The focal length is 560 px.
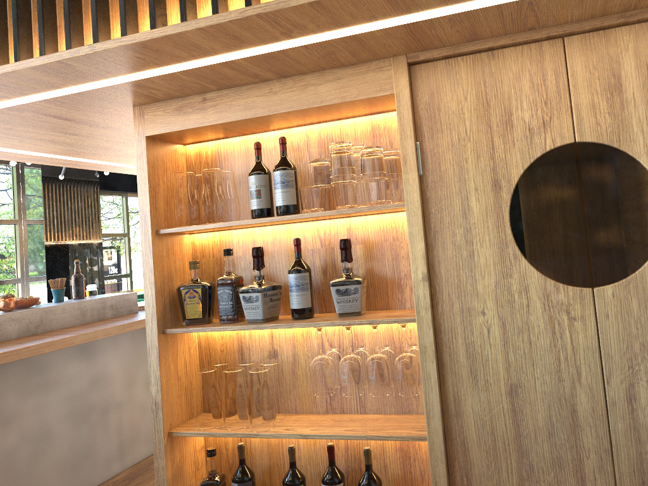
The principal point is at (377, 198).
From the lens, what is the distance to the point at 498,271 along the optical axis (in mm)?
1768

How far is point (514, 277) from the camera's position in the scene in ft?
5.75

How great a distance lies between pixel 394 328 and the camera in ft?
6.83

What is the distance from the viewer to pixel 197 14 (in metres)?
1.59

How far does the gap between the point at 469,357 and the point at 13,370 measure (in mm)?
2775

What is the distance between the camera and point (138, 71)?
5.85 ft

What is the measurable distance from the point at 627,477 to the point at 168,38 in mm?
1807

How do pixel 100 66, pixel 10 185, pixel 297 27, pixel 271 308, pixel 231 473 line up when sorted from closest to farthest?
pixel 297 27 → pixel 100 66 → pixel 271 308 → pixel 231 473 → pixel 10 185

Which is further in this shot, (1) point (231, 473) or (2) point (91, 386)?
(2) point (91, 386)

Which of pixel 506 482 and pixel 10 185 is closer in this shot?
pixel 506 482

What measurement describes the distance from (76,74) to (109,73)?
10 centimetres

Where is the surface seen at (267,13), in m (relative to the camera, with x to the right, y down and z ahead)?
(-0.28, -0.47, 1.44)

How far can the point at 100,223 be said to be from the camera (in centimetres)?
869

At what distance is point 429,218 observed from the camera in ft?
6.05

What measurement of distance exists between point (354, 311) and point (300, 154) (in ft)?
2.16

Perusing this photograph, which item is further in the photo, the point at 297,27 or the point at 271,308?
the point at 271,308

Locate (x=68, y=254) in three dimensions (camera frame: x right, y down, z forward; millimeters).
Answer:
(-4431, 813, 8061)

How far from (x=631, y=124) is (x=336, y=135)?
1050 mm

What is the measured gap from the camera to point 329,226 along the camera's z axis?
2.18 metres

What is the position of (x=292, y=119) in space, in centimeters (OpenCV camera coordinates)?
(-32, -30, 211)

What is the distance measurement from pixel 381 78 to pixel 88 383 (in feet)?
10.0

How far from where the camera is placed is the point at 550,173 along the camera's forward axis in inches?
68.7

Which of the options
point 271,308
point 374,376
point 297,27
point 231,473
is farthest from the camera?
point 231,473
